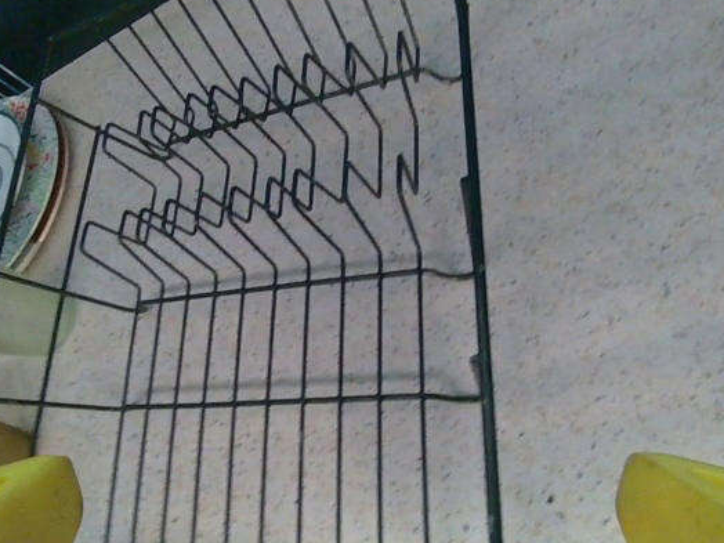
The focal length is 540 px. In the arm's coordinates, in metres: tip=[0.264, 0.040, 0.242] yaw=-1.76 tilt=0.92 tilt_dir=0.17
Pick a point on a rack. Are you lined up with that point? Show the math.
Rack: at (477, 292)
Spot straight below the gripper: (527, 491)
Gap right in the image ≈ 0.004 m
Gap up in the image ≈ 0.073 m
Image right, in the arm's axes = (cos(yaw), sin(yaw)) = (cos(-1.76), sin(-1.76)) = (-0.188, -0.982)
Image up, in the arm's axes = (-sin(yaw), cos(yaw)) = (0.982, -0.188)
Move = gap right · image right + gap up · image up = 0.004 · (-0.188, -0.982) + 0.073 · (0.982, -0.188) = (0.071, -0.018) m
Goal = tip + move = (0.264, 0.040) + (0.071, -0.018) = (0.335, 0.022) m
Length of the move = √(0.071² + (-0.018)²) = 0.073 m
Lined up (within 0.02 m)? 0.073 ≥ 0.02, so no
